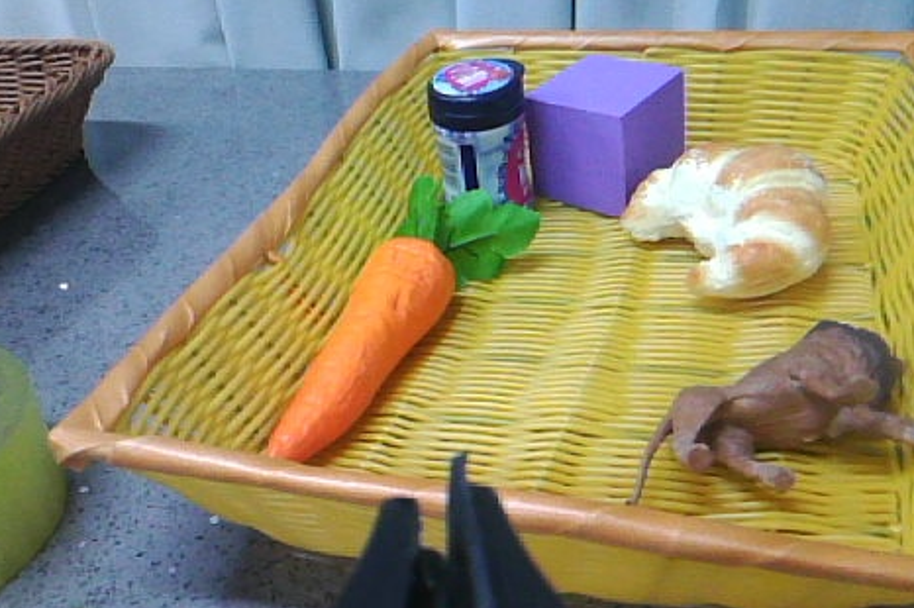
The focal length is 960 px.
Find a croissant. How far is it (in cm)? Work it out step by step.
Pixel: (746, 202)
Edges: (622, 224), (826, 218)
Span in the image = √((826 − 622)² + (224 − 218)²) = 204 px
True span ≈ 9.7 cm
Depth = focal length × true span / span in the image = 960 × 9.7 / 204 = 45.6 cm
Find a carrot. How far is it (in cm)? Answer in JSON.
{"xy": [457, 242], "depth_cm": 46.3}
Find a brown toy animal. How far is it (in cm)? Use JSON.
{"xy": [828, 389], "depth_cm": 33.1}
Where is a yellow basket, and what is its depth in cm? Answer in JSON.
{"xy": [554, 365], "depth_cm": 41.0}
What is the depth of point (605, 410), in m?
0.38
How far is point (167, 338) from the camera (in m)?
0.34
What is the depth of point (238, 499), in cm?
29.5
